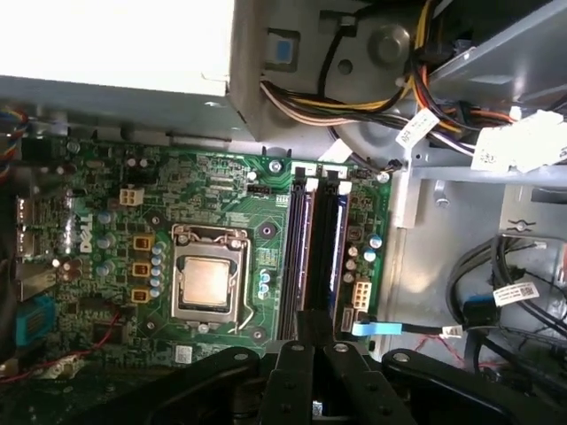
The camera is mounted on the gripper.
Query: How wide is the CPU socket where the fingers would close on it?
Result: 4.9 centimeters
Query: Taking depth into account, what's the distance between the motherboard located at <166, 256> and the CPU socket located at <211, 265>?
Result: 3.1 centimeters
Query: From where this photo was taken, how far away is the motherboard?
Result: 23.5 centimeters
